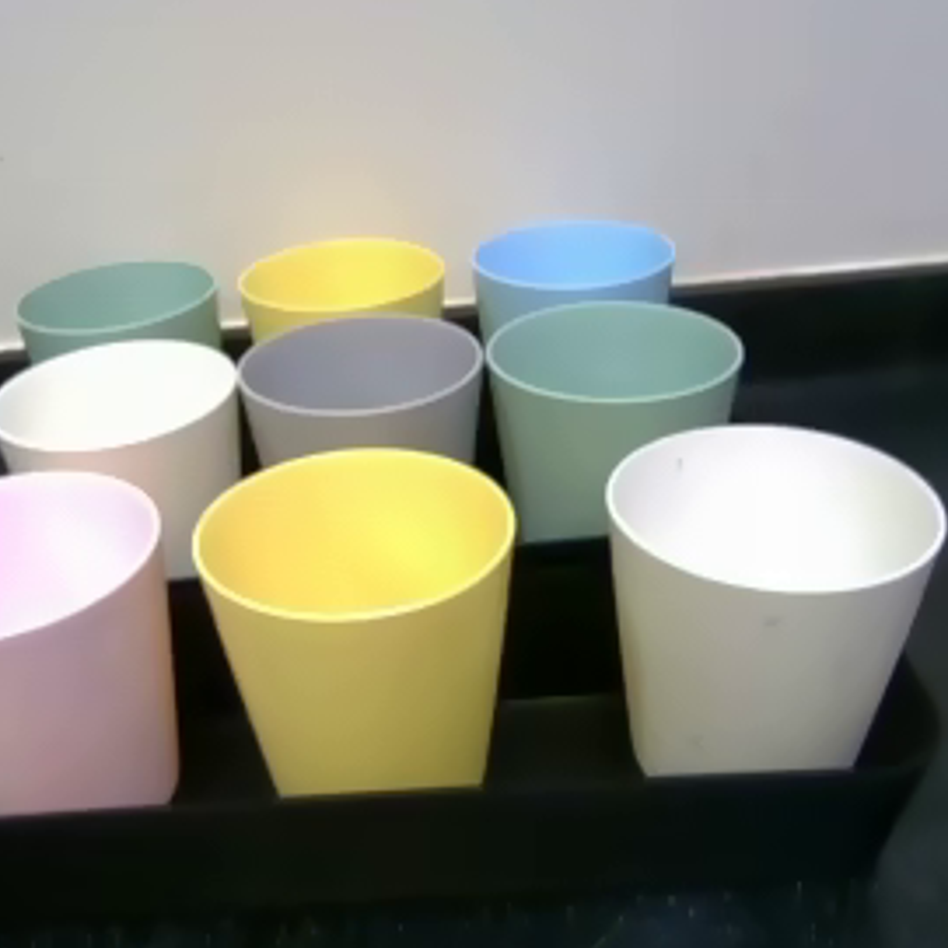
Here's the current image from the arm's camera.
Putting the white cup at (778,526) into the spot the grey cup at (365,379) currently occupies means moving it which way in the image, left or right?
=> left
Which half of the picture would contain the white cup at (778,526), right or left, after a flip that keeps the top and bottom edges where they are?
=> left
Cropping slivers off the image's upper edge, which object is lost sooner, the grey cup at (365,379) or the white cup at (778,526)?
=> the grey cup
